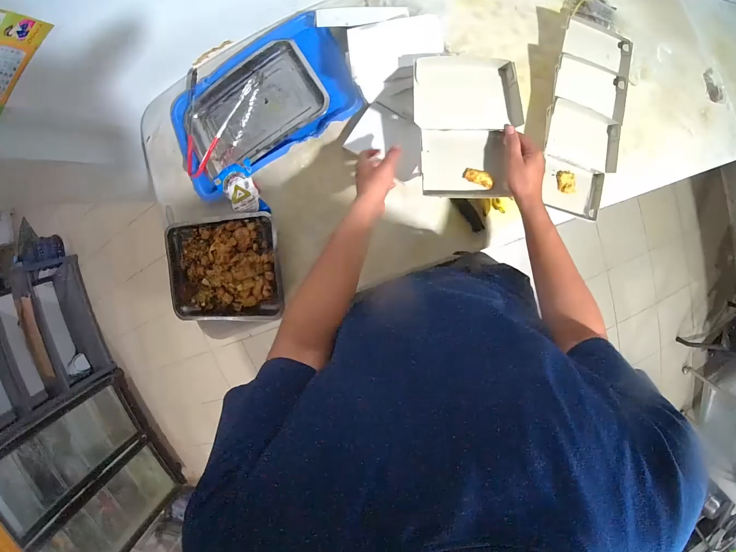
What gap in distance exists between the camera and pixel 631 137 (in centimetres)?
57.8

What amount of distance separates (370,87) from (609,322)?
60.06 inches

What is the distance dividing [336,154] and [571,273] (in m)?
0.539

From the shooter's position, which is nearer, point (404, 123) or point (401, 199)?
point (404, 123)

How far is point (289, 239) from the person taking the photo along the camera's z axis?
30.28 inches

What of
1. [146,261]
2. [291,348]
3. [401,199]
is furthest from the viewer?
[146,261]

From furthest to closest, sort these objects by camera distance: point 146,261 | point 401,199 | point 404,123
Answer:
point 146,261 > point 401,199 > point 404,123

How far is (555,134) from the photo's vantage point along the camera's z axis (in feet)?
1.908

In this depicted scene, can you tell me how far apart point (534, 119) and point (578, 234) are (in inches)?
36.67

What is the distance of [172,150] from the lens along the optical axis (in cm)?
74.3

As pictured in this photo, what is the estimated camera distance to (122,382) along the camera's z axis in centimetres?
173.4

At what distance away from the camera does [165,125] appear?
728 mm

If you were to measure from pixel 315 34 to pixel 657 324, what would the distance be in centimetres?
190.9

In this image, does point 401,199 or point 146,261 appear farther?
point 146,261

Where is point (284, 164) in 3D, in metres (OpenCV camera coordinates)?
(-0.196, -0.255, 0.733)

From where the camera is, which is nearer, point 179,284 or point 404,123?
point 404,123

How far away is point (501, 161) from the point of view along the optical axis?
1.754 feet

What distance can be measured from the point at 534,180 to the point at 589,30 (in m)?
0.481

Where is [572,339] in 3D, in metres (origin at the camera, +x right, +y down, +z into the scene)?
(0.267, 0.084, 0.378)

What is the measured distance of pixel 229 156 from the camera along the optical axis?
76.0 cm

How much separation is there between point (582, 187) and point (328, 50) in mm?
659

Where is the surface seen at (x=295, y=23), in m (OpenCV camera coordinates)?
(-0.187, -0.598, 0.622)

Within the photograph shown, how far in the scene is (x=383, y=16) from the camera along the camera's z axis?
546 mm
